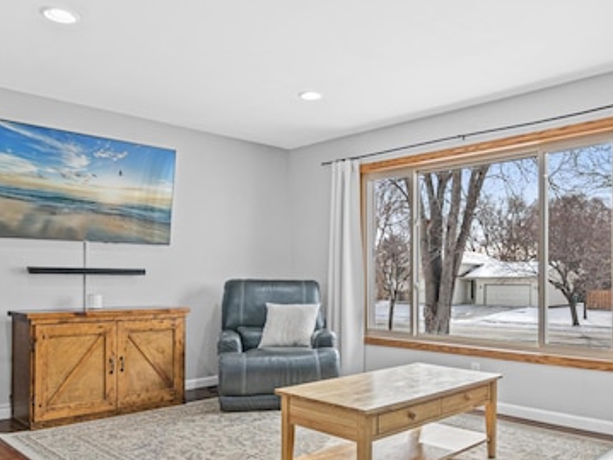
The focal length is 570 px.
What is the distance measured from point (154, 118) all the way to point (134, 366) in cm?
216

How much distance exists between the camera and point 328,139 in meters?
5.89

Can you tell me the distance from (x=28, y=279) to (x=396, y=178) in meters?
3.23

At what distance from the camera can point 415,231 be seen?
205 inches

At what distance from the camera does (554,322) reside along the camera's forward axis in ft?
13.6

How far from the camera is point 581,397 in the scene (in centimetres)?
384

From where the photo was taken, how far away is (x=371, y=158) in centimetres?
548

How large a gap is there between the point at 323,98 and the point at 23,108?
228cm

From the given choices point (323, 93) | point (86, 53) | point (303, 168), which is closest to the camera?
point (86, 53)

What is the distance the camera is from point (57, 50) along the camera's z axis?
3.71 m

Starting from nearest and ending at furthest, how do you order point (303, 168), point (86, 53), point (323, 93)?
point (86, 53) < point (323, 93) < point (303, 168)

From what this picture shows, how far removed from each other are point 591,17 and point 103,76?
10.2 ft

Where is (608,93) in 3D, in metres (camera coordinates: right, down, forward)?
(2.07, -0.93, 3.89)

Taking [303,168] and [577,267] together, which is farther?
[303,168]

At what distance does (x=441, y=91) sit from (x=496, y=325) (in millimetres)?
1912

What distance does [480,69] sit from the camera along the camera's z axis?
151 inches

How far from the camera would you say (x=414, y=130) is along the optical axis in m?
5.14

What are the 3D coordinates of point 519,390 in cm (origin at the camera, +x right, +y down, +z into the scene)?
(163, 122, 419)

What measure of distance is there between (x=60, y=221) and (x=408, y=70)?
9.57 ft

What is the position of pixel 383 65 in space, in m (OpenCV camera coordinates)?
(0.51, -1.07, 3.84)

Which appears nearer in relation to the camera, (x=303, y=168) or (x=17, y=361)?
(x=17, y=361)

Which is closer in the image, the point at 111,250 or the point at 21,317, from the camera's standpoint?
the point at 21,317

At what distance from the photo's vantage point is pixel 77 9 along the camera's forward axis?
3.16 m
